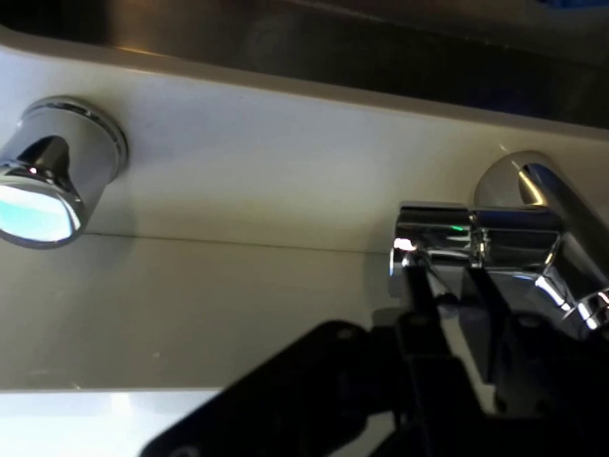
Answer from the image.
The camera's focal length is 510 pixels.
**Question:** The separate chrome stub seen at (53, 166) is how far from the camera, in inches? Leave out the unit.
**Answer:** 7.8

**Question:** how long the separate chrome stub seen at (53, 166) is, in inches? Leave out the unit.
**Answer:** 2.7

